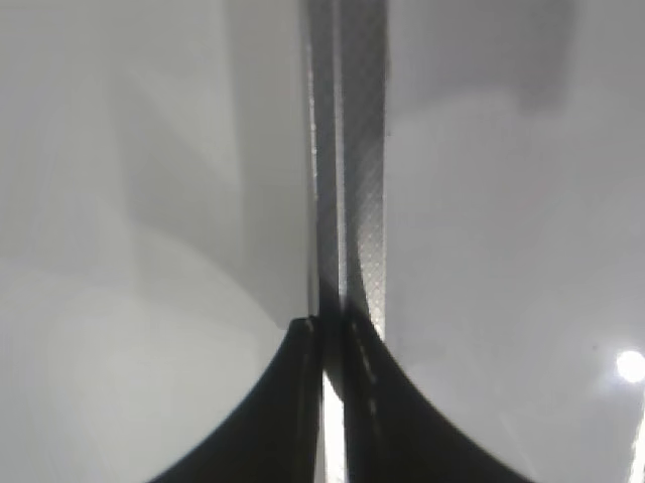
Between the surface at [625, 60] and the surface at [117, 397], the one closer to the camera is the surface at [625, 60].
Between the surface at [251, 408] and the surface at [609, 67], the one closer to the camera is the surface at [251, 408].
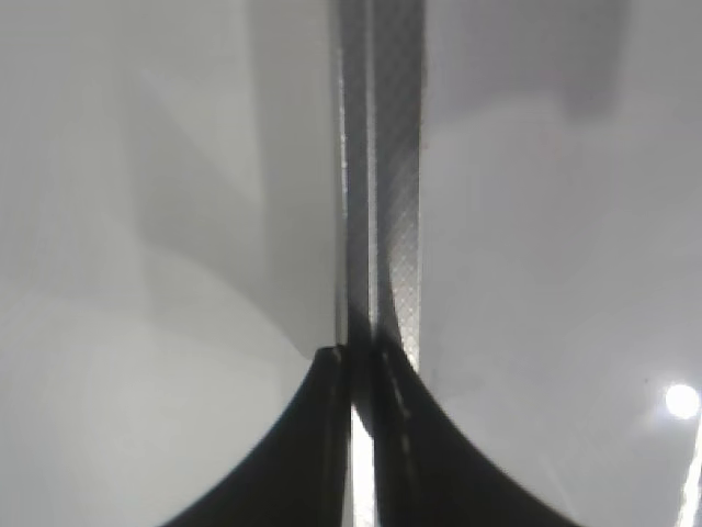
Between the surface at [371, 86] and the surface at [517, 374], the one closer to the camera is the surface at [371, 86].
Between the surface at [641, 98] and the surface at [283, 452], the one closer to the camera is the surface at [283, 452].
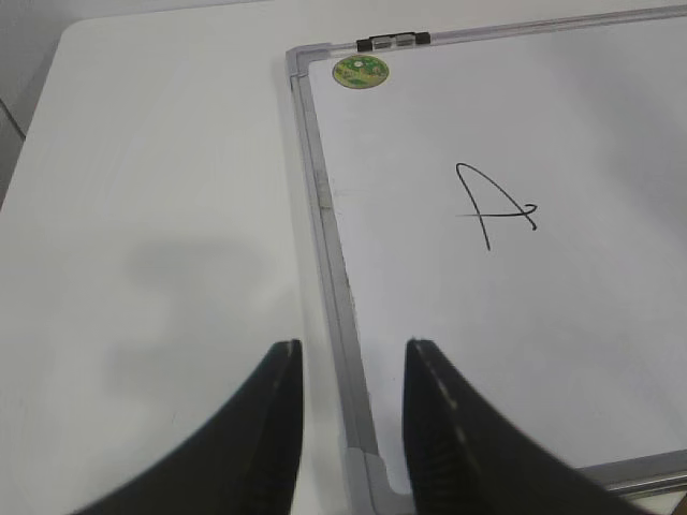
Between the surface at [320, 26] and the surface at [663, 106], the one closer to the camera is the surface at [663, 106].
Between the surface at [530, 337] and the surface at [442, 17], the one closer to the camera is the surface at [530, 337].
